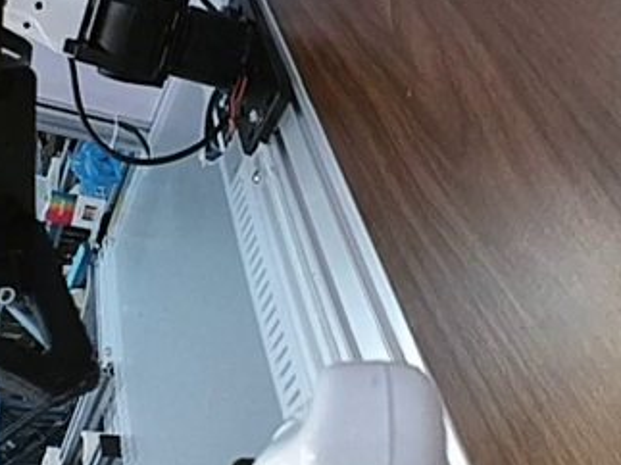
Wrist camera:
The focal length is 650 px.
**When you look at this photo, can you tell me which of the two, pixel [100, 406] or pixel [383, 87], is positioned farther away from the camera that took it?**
The more distant is pixel [100, 406].

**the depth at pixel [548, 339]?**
That's 24 cm.

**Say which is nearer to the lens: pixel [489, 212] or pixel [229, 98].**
It's pixel [489, 212].

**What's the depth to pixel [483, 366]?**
Estimated at 27 cm.

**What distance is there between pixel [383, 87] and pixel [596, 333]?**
Straight line: 20 cm.

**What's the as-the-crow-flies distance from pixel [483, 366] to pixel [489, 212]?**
The distance is about 7 cm.

